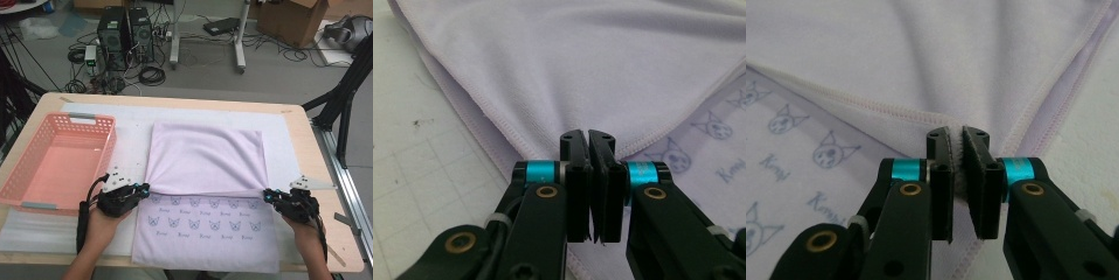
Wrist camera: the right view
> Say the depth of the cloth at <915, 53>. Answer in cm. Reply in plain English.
Relative to the camera, the cloth at <915, 53> sits at a depth of 19.1cm.
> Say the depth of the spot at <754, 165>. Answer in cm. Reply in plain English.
Relative to the camera, the spot at <754, 165> sits at a depth of 16.4cm.
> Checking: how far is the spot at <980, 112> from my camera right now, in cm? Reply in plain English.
From where the picture was taken, the spot at <980, 112> is about 14.9cm away.
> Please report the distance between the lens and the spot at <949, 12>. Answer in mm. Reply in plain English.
The spot at <949, 12> has a depth from the camera of 212mm.
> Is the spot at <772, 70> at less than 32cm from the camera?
yes
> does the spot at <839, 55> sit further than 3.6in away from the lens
yes
